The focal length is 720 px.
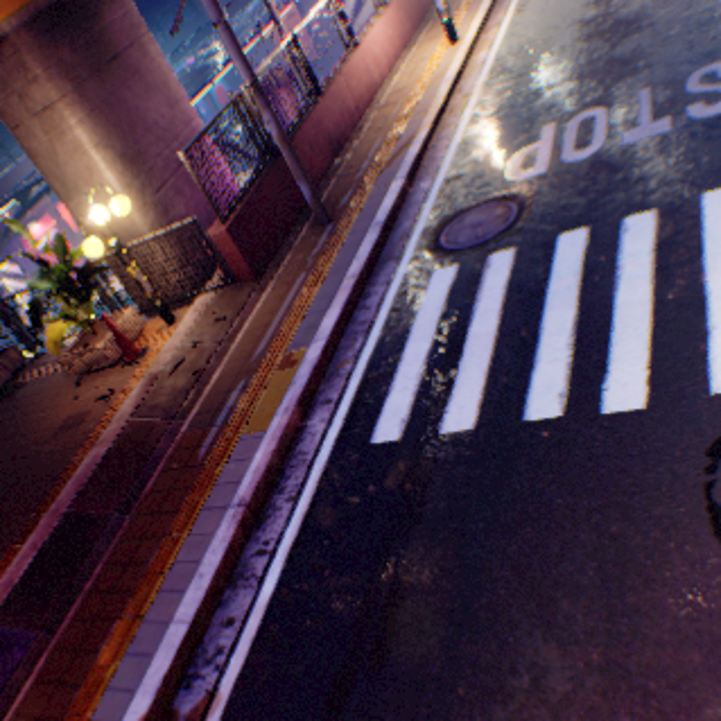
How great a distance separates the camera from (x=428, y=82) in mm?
15854

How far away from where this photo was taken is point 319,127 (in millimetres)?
14255

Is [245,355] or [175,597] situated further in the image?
[245,355]

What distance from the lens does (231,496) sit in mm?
7314

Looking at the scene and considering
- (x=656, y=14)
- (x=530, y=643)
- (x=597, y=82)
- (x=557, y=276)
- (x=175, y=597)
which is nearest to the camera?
(x=530, y=643)

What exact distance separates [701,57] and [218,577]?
961 centimetres

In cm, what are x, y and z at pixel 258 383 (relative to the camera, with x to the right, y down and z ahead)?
(-132, 33, 899)

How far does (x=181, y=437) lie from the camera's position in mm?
8782

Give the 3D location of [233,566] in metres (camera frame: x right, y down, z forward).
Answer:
(-1.25, 2.01, 6.70)

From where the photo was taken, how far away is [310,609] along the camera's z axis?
588 centimetres

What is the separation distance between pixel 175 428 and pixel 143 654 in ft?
11.5

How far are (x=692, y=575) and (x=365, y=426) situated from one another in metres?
3.61

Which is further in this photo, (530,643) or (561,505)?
(561,505)

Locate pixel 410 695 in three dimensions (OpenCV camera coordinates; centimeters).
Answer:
(33, 235, 486)

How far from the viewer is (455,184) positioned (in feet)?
38.1

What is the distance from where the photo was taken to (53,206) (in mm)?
37210

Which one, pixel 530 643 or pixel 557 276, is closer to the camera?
pixel 530 643

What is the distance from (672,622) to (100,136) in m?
10.4

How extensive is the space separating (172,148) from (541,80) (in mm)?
6391

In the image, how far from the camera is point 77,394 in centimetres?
1101

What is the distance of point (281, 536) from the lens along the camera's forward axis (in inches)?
267

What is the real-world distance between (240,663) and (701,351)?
4.63 metres

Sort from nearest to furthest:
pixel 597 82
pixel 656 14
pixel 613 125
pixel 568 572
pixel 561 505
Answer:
pixel 568 572
pixel 561 505
pixel 613 125
pixel 597 82
pixel 656 14
